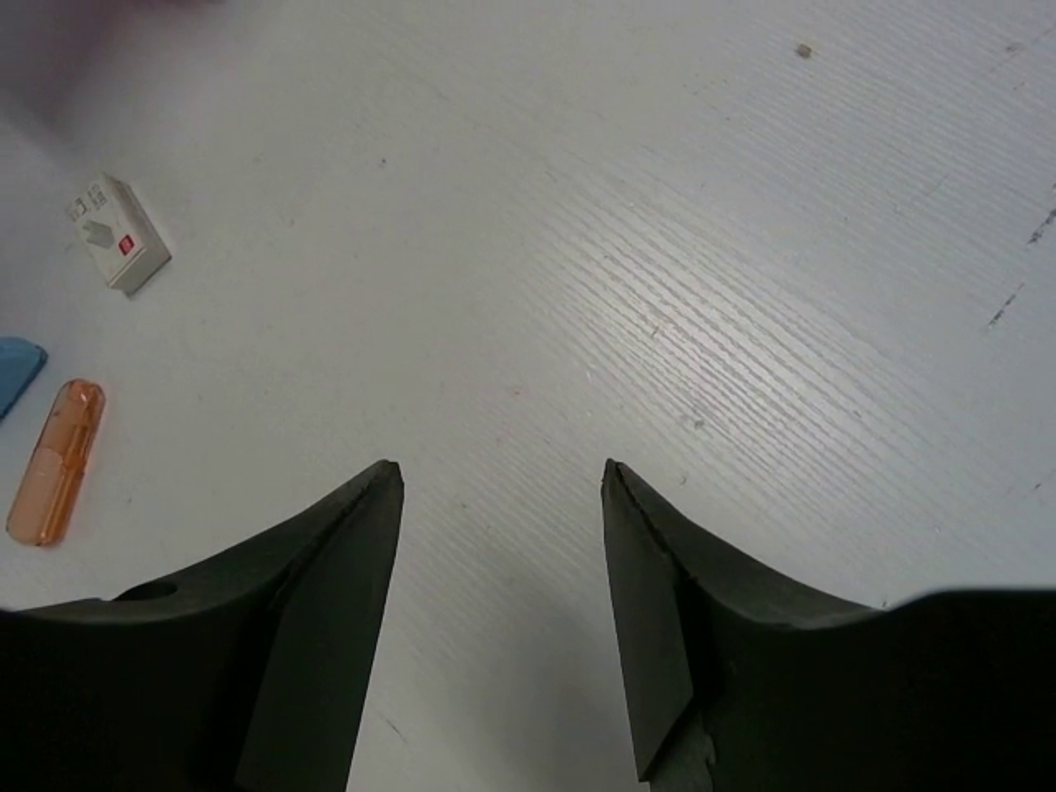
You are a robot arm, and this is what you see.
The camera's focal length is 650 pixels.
**depth of the orange marker at x=50, y=487
(A) 13 inches (B) 6 inches (C) 3 inches (D) 1 inch**
A

**Is the orange marker at x=50, y=487 small enough across to fit a 2 inches opening?
(A) Yes (B) No**
A

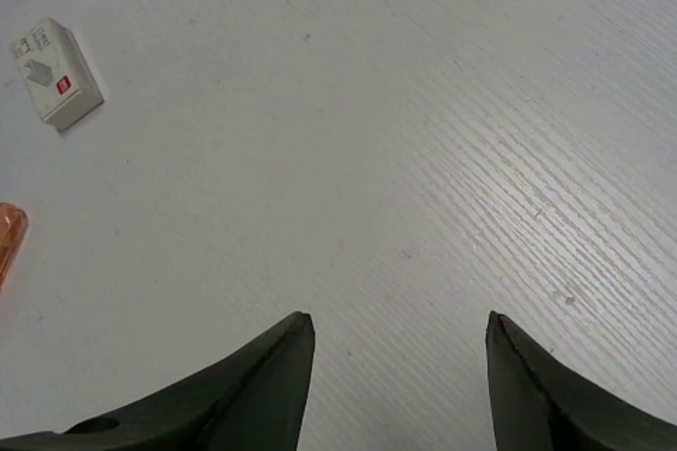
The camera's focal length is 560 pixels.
**depth of the white eraser block at x=53, y=67
(A) 6 inches (B) 12 inches (C) 24 inches**
B

**Is the white eraser block at x=53, y=67 small enough across to fit a 2 inches opening?
(A) No (B) Yes**
B

